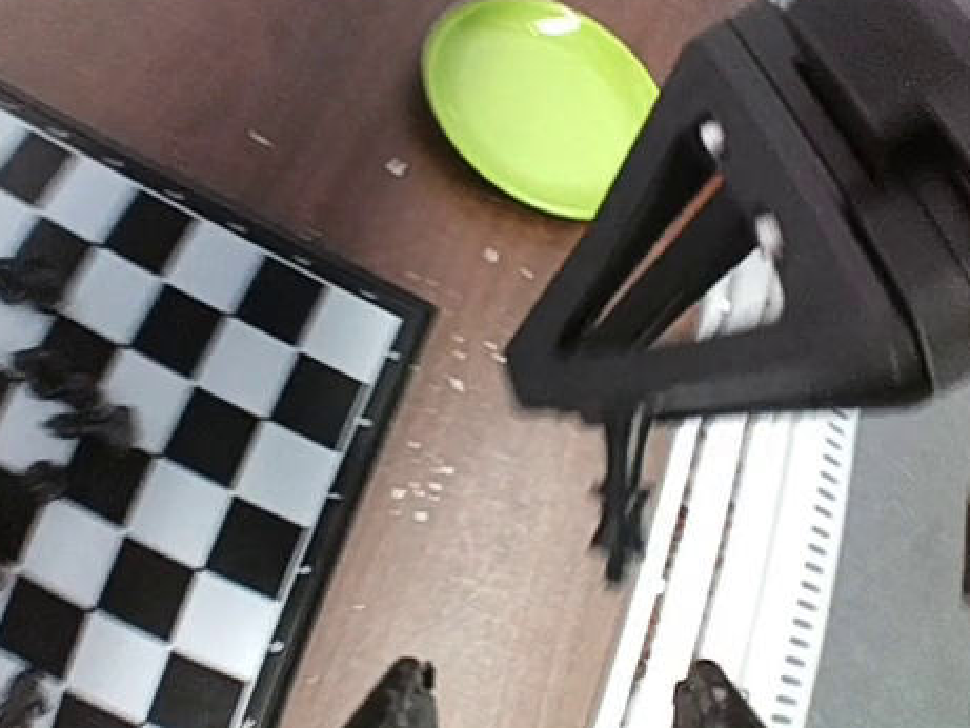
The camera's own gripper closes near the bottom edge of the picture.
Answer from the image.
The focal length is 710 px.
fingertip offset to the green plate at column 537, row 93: 0.5 inches to the left / 1.8 inches up / 13.6 inches forward
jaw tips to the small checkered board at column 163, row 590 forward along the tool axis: 3.7 inches
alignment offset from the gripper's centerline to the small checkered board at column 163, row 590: 5.5 inches to the left / 3.5 inches down
